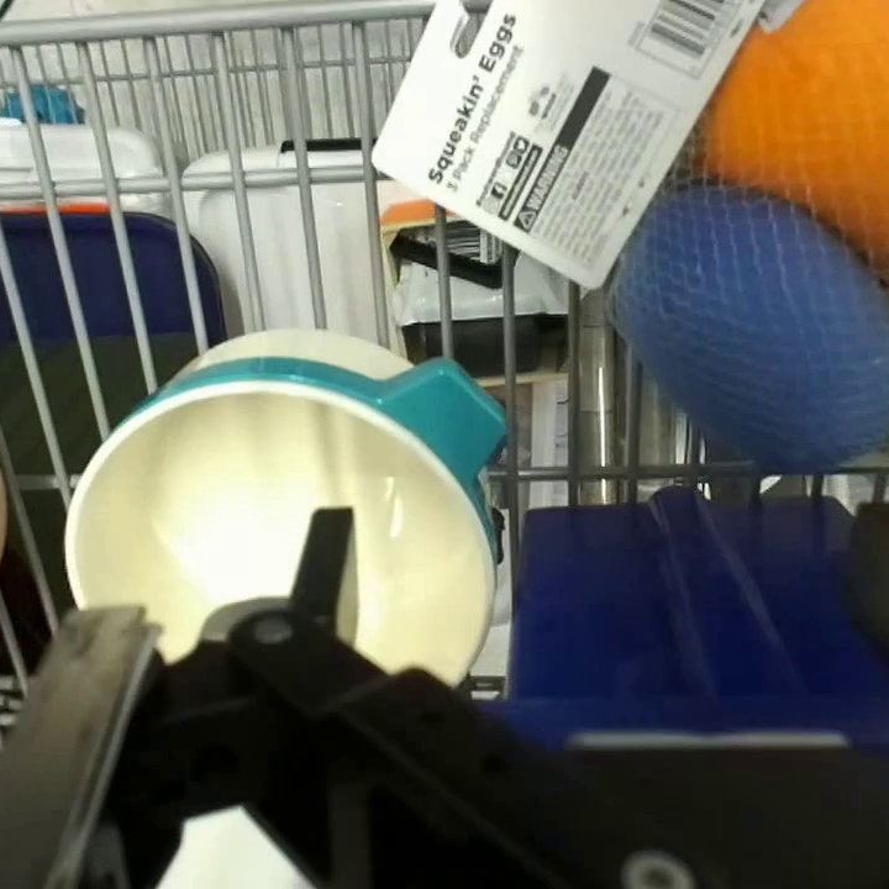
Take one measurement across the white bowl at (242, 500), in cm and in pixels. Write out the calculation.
Physical span ≈ 11.5 cm
Edge pixels: (77, 486), (492, 515)
Span in pixels = √((492 - 77)² + (515 - 486)²) = 416 px
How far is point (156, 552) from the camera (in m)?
0.306
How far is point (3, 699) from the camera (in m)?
0.381
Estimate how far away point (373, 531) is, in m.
0.308
